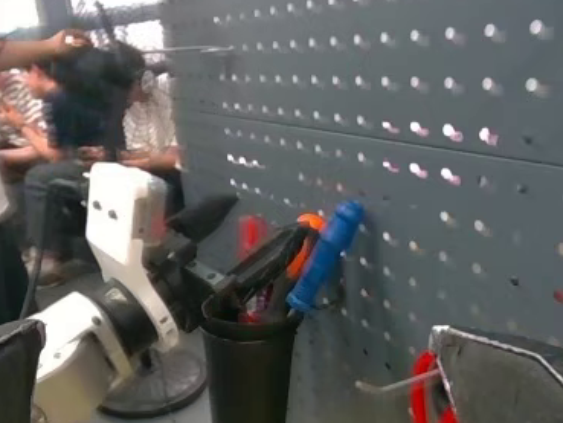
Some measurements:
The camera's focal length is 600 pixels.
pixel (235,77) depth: 530 millimeters
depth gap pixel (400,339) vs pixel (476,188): 82 millimeters
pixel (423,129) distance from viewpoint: 357 millimeters
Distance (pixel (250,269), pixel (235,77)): 187 millimeters
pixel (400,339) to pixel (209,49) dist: 304 millimeters
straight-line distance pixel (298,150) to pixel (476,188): 171 millimeters
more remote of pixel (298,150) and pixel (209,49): pixel (209,49)
